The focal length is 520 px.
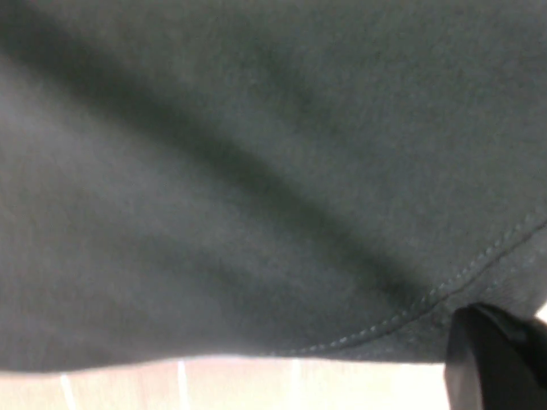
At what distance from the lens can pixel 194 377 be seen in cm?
21.0

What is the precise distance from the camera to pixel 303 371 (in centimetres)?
20.9

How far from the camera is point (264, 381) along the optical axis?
0.692 ft

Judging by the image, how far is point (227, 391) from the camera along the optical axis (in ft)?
0.701
